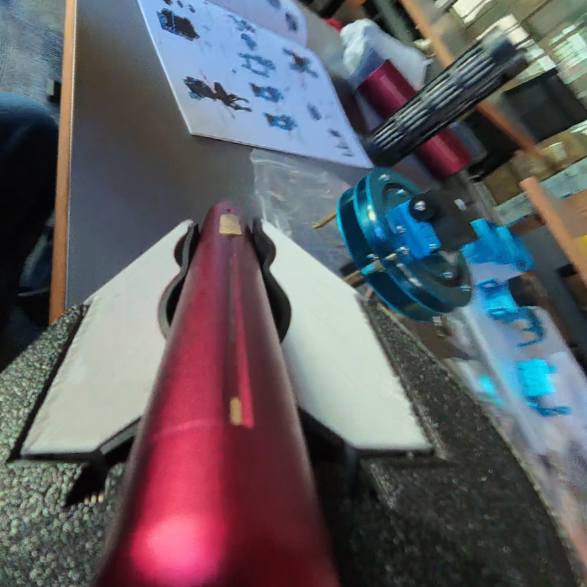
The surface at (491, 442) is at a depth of 7.2 centimetres.
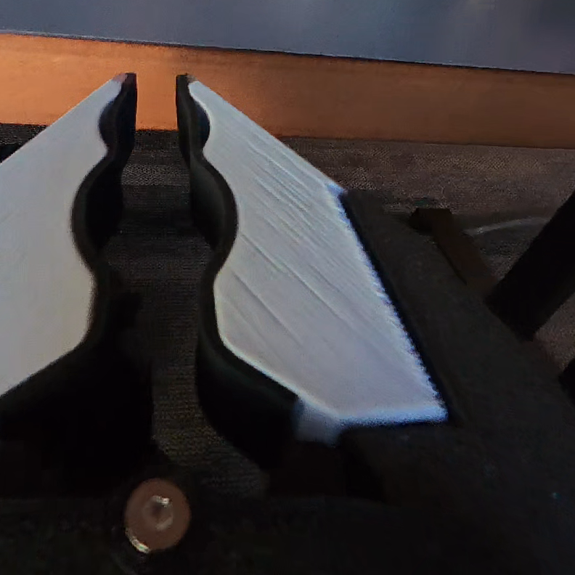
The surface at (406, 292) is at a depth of 8.6 centimetres.
